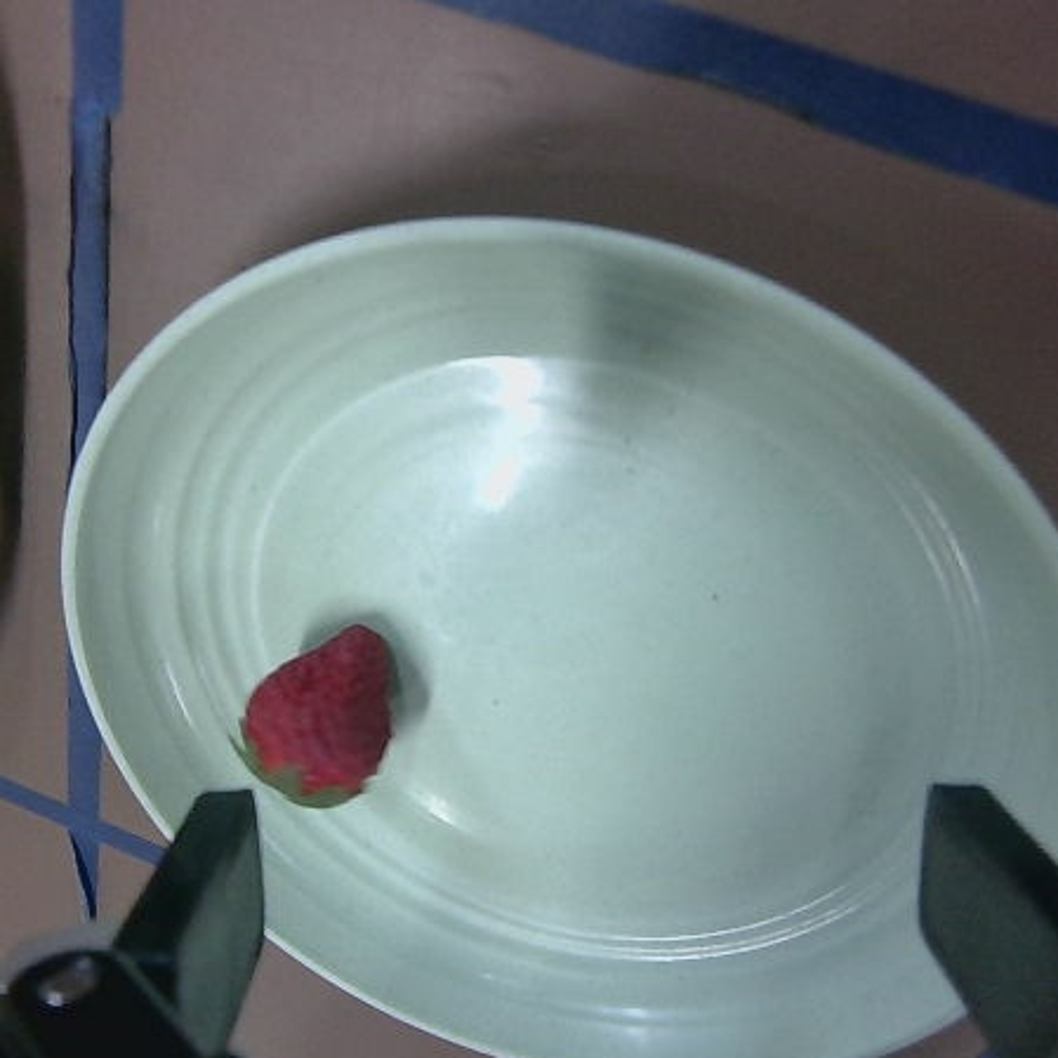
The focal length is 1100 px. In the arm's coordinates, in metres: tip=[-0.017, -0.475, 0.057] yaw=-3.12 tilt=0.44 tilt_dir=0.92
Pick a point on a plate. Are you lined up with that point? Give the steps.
Plate: pixel (712, 592)
Where the gripper would land: (660, 596)
Error right in the image ≈ 0.009 m
Error up in the image ≈ 0.003 m
Image right, in the arm's axes = (cos(yaw), sin(yaw)) = (cos(-3.12), sin(-3.12)) = (-1.000, -0.022)
Image up, in the arm's axes = (-sin(yaw), cos(yaw)) = (0.022, -1.000)
Move = error right × image right + error up × image up = 0.009 × (-1.000, -0.022) + 0.003 × (0.022, -1.000) = (-0.009, -0.003) m
New position = tip + move = (-0.017, -0.475) + (-0.009, -0.003) = (-0.026, -0.478) m
Distance to move = √((-0.009)² + (-0.003)²) = 0.009 m
Lined up (within 0.02 m)? 0.009 < 0.02, so yes
